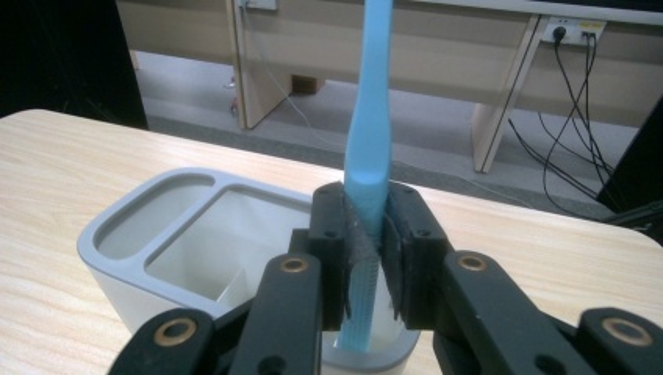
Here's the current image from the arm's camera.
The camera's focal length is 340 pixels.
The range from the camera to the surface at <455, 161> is five feet.
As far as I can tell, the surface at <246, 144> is five feet from the camera.
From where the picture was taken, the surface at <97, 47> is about four feet away.
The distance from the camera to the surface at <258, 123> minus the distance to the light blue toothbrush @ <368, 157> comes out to six feet.
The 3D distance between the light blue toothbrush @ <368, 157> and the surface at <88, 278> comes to one foot.
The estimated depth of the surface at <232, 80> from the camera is seven feet.
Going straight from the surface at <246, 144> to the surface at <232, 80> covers three feet.
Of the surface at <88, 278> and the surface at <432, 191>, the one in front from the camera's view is the surface at <88, 278>.
